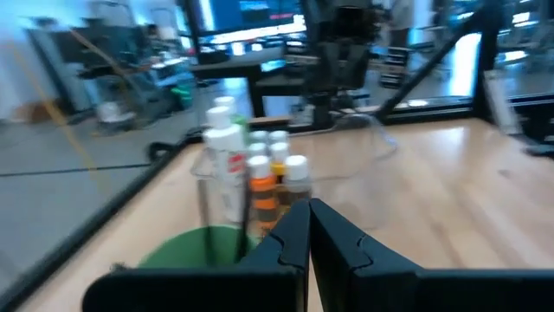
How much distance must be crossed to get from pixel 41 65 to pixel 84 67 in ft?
2.659

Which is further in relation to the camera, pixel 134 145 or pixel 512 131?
pixel 134 145

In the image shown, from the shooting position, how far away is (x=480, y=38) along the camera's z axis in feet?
1.948

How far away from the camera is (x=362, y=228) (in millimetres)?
372

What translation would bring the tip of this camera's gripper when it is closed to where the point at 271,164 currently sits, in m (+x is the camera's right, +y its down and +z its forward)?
(-0.021, -0.012, 0.276)

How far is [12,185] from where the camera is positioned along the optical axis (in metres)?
2.949

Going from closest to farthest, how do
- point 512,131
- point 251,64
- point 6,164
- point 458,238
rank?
point 458,238 < point 512,131 < point 251,64 < point 6,164

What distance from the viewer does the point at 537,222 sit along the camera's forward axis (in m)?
0.340

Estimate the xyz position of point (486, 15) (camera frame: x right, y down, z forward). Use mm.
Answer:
(426, -296, 571)

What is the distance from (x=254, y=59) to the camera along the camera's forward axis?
1.237 metres

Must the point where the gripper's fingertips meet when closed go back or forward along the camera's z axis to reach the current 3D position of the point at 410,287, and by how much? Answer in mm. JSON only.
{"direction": "back", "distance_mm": 73}

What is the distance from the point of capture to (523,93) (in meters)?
0.693

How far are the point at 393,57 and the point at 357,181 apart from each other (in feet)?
0.594

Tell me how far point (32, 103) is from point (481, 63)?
5.400m

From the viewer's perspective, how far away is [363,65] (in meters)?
0.378

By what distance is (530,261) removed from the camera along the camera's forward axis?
293 millimetres

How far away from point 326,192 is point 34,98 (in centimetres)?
534.3

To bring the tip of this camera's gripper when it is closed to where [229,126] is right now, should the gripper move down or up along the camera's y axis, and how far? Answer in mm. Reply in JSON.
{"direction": "up", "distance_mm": 61}

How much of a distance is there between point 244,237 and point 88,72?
15.234ft

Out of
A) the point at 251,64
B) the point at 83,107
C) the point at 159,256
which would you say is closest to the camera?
the point at 159,256

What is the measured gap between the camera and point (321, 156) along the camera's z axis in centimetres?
59.5

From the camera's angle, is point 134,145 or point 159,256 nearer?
point 159,256

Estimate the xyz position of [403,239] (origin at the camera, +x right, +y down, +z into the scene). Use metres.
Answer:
(0.154, 0.100, 0.345)

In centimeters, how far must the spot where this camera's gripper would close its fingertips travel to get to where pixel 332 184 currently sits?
25.0

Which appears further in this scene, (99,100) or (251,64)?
(99,100)

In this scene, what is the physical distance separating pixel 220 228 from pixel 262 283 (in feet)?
0.621

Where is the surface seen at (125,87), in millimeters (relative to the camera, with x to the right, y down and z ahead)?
(-2277, -1063, 4129)
